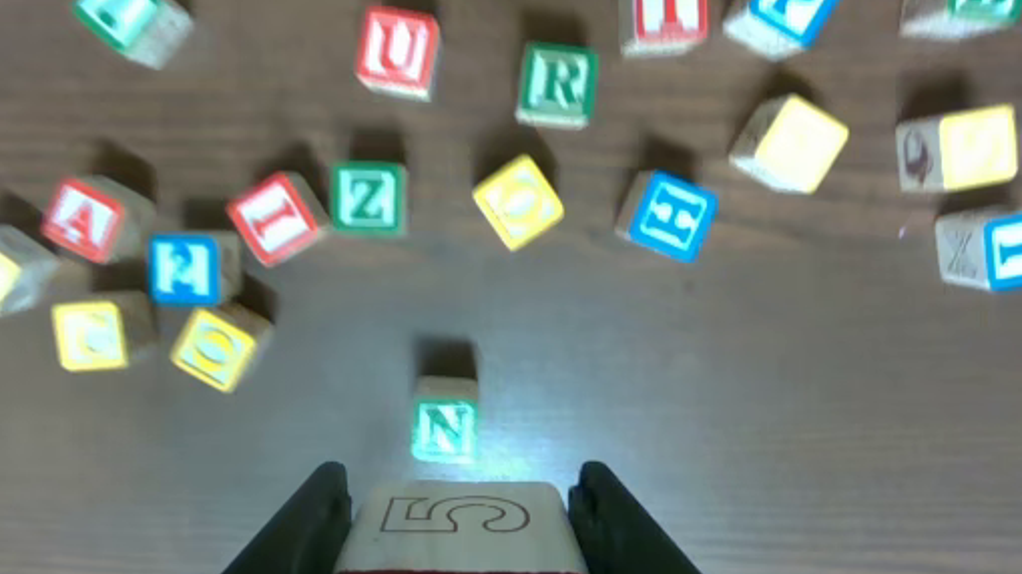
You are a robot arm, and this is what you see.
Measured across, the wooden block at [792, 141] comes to 3.9cm.
